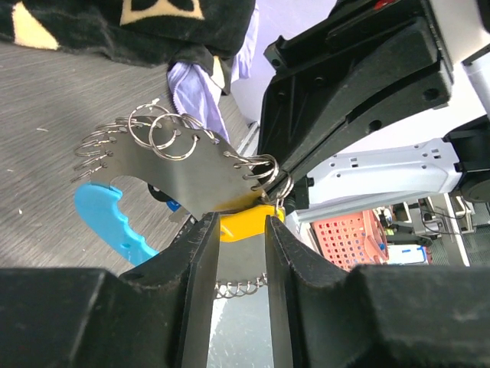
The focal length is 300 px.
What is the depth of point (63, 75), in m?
0.296
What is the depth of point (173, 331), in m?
0.060
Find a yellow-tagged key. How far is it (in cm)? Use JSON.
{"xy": [246, 224], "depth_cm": 17.9}
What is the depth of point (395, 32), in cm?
14.8
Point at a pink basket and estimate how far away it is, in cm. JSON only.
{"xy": [351, 239], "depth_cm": 89.6}
